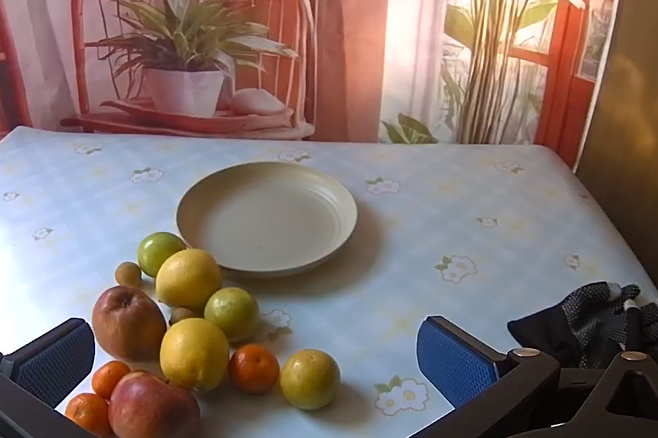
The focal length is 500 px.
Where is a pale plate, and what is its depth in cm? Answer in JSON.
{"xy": [273, 218], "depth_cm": 55.8}
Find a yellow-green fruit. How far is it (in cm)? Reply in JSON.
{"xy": [232, 308], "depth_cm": 40.8}
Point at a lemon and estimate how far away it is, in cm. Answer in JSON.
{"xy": [191, 347], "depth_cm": 36.1}
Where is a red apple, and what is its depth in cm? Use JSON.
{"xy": [154, 416], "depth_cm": 30.9}
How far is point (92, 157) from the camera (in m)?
0.70
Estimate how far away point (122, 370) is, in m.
0.37
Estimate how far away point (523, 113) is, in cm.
74.3
